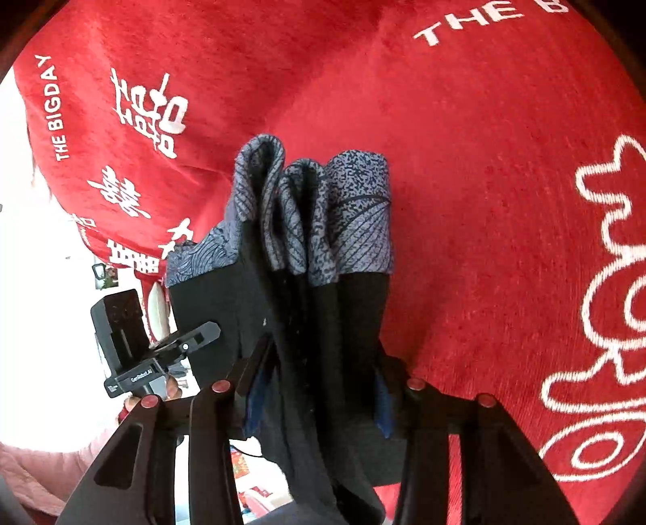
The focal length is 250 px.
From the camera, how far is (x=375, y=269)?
94mm

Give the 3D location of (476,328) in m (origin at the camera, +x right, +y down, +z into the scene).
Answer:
(0.078, 0.025, 0.104)

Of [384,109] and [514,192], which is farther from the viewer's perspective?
[384,109]

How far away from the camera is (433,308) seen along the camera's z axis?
0.124 m

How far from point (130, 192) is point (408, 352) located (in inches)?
24.59

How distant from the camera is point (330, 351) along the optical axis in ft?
0.294

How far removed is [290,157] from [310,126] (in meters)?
0.041

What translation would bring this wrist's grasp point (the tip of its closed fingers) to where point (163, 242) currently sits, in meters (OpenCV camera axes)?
(-0.575, -0.166, 0.654)

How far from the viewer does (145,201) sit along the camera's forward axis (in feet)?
1.584

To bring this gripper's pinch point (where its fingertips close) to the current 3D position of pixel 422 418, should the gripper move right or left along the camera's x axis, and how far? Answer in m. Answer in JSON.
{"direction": "right", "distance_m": 0.029}

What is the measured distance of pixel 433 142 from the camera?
0.388ft

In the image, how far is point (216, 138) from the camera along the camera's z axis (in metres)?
0.299

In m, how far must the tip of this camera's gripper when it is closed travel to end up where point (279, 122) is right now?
0.274

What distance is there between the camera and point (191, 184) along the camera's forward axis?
0.439m

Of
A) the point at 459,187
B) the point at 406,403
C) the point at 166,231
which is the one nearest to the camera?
the point at 406,403

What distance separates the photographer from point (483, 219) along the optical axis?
100mm

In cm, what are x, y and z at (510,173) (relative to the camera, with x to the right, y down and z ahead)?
(9.3, -5.1, 8.6)

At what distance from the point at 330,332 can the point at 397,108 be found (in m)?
0.152

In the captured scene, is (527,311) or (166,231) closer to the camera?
(527,311)

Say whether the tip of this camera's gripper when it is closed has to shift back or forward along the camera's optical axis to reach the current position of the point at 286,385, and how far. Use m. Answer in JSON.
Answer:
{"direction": "back", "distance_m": 0.033}

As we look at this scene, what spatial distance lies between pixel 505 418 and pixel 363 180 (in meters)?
0.105

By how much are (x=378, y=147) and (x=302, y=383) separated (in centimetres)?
15.1

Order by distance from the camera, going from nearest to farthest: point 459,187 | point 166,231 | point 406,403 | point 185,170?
point 406,403
point 459,187
point 185,170
point 166,231

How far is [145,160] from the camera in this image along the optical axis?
336 millimetres

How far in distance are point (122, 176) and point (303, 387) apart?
55.6 cm

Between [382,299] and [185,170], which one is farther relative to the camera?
[185,170]

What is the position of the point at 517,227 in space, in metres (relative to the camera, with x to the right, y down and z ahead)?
(0.093, -0.024, 0.087)
